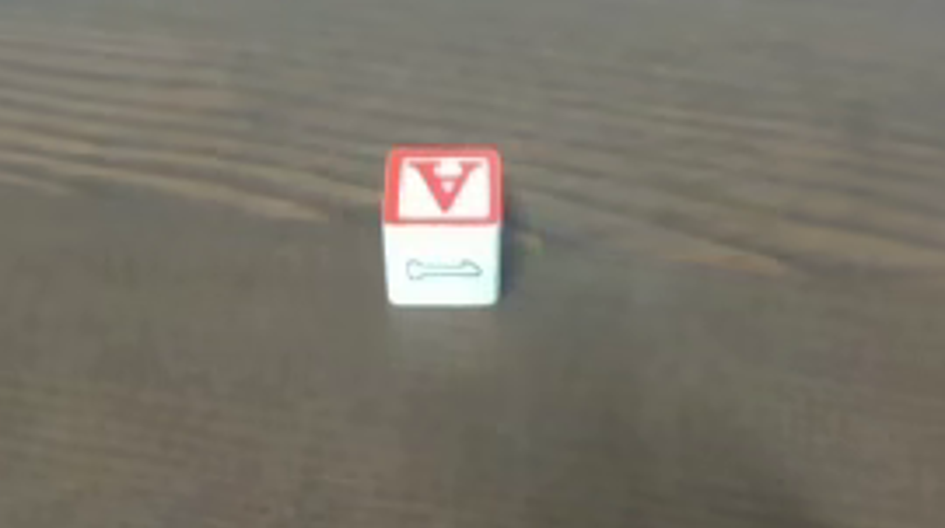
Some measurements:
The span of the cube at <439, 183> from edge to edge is 3.0 cm.
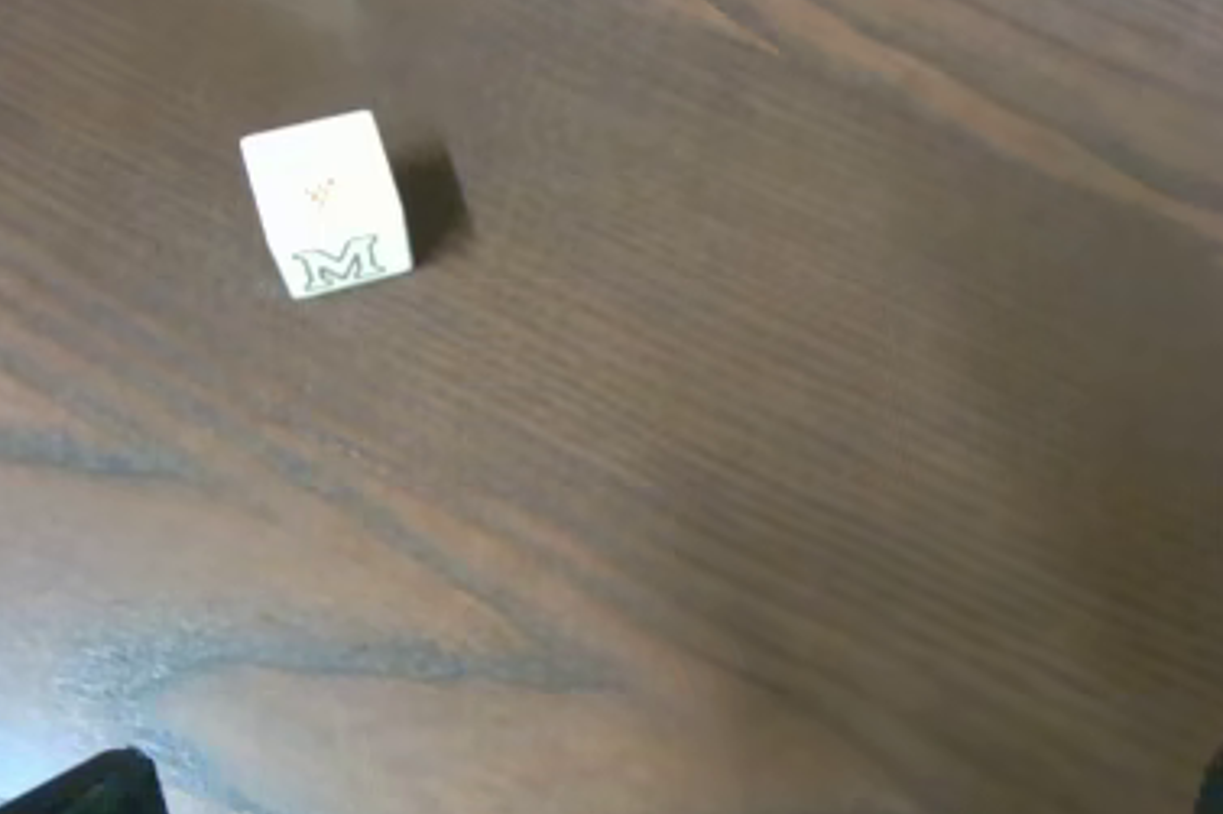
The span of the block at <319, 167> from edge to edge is 3.0 cm.
